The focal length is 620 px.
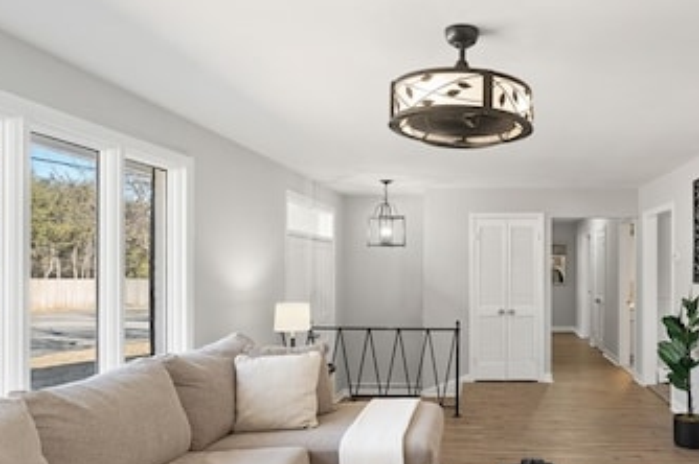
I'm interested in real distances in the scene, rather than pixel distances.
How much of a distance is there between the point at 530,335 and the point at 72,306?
18.0 feet

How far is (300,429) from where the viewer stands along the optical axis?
3.47 m

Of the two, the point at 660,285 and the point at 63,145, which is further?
the point at 660,285

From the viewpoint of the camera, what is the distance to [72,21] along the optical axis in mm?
2738

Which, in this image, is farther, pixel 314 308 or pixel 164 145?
pixel 314 308

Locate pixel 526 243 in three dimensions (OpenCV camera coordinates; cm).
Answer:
(220, 15, 748)

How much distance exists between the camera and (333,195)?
793 cm

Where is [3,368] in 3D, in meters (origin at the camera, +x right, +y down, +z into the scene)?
(-1.53, 0.62, 2.95)

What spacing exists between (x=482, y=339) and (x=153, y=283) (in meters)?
4.51

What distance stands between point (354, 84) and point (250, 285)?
2354mm

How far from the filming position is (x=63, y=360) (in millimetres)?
3346

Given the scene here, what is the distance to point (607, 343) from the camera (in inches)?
372

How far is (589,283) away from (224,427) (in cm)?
957

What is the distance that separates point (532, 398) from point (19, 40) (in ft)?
18.2

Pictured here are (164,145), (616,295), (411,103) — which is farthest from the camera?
(616,295)

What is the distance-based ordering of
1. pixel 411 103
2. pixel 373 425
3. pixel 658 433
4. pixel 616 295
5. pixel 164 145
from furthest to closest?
1. pixel 616 295
2. pixel 658 433
3. pixel 164 145
4. pixel 373 425
5. pixel 411 103

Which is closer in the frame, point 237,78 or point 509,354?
point 237,78

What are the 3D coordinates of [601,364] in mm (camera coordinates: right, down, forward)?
(3682, 1938, 8574)

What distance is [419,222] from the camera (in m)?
8.24

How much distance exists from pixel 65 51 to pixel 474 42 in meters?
1.90

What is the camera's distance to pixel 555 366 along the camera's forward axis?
27.6 feet

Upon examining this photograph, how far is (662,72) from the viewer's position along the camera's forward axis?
301 centimetres

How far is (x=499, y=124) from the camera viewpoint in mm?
2409
